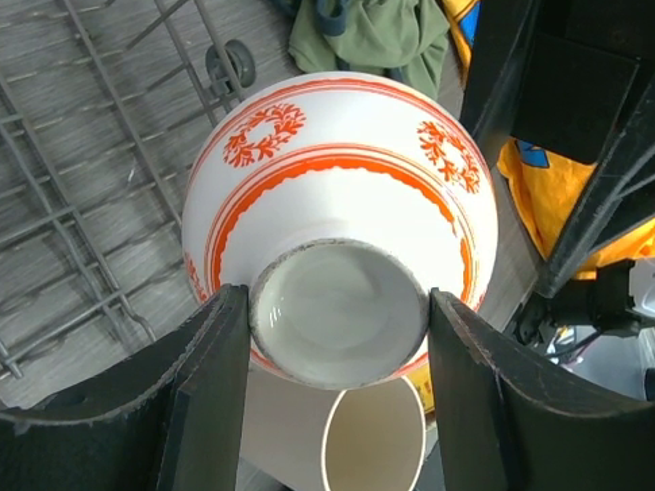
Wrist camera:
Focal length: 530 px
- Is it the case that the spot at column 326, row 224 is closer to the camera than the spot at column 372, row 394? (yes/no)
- Yes.
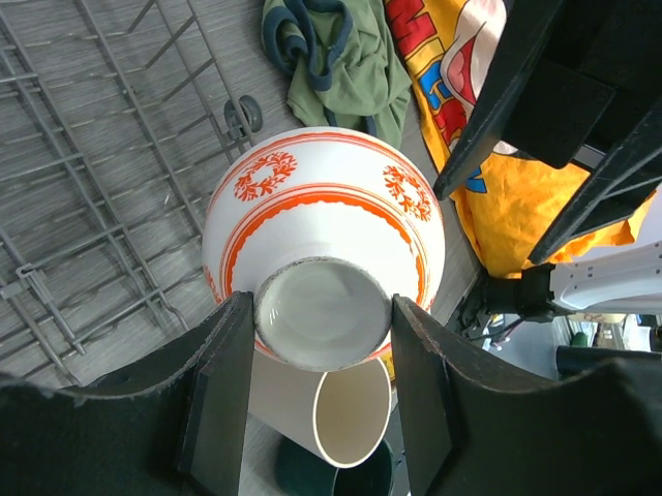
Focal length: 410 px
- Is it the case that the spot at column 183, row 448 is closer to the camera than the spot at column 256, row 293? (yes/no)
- Yes.
